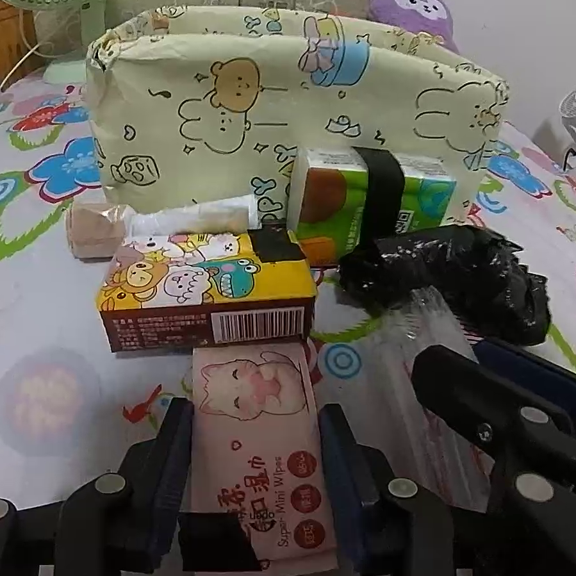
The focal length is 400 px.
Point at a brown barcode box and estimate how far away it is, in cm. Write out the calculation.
Pixel: (179, 291)
Edge pixels: (97, 297), (313, 281)
Size in the image = sqrt((313 - 97)^2 + (297 - 281)^2) = 217 px
True size ≈ 7.5 cm
Depth = focal length * true size / size in the image = 400 * 7.5 / 217 = 13.8 cm
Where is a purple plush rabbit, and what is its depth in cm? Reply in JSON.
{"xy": [410, 4], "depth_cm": 41.3}
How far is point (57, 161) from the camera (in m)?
0.253
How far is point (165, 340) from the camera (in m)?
0.136
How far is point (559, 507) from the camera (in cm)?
4.2
